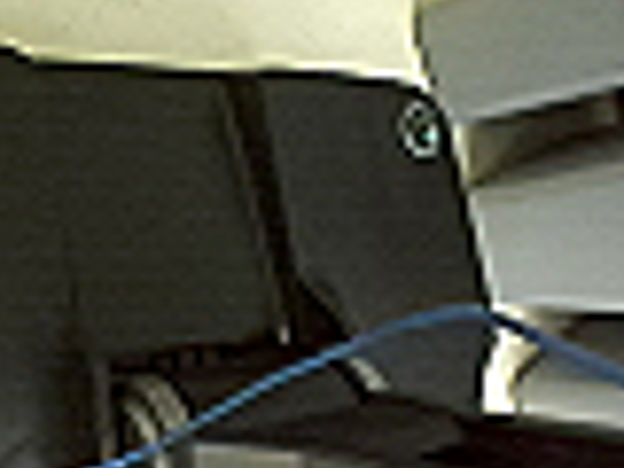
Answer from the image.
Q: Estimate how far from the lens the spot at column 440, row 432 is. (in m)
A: 0.339 meters.
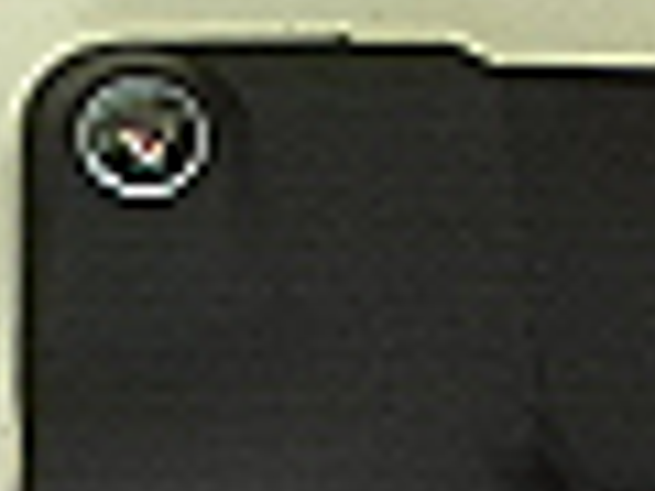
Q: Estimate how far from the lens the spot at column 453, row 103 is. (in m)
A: 0.480 meters.
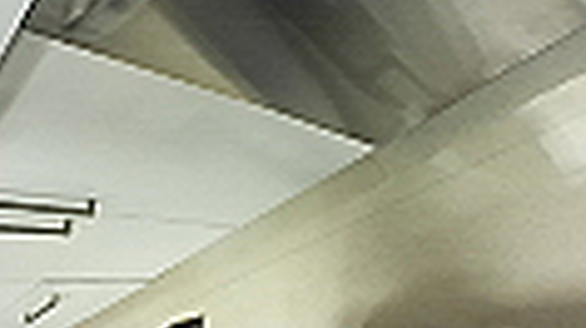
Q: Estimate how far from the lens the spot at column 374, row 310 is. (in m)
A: 1.037 meters.
